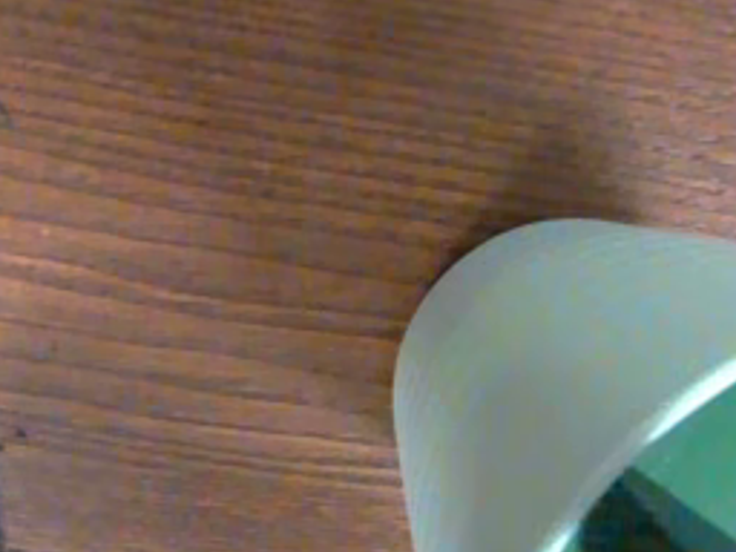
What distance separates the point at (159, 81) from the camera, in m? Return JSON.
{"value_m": 0.146}
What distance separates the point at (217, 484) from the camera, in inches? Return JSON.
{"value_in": 6.5}
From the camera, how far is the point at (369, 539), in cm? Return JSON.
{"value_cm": 17.2}
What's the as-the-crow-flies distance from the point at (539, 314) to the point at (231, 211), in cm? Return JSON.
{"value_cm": 6.1}
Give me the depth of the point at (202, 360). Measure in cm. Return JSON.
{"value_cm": 15.9}
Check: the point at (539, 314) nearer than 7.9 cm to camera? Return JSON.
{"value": false}
